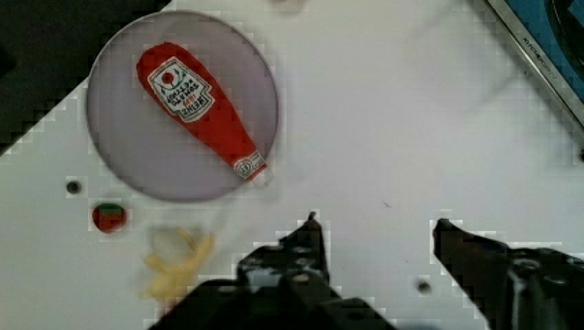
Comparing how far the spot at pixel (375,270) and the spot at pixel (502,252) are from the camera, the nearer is the spot at pixel (502,252).
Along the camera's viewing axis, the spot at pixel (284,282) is 0.11 m out.
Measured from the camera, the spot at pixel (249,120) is 0.55 m away.
